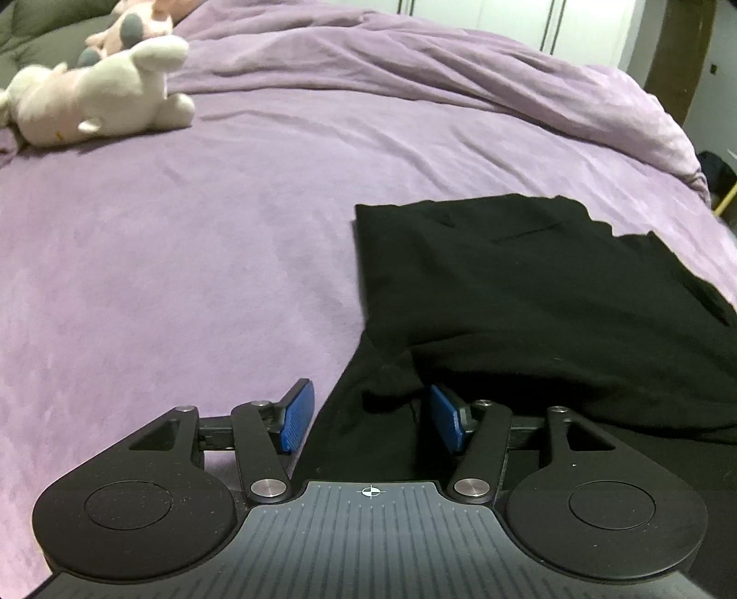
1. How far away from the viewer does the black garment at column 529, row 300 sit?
18.6 centimeters
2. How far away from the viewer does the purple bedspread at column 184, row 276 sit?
20.0 centimeters
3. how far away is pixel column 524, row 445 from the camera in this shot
8.9 centimeters
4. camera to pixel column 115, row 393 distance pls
13.9 centimeters
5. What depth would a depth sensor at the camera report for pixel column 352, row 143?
36.2 centimeters
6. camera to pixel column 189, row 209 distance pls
25.2 centimeters
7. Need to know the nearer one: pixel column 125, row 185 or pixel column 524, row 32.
pixel column 125, row 185
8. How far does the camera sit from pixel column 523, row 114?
54.8 centimeters
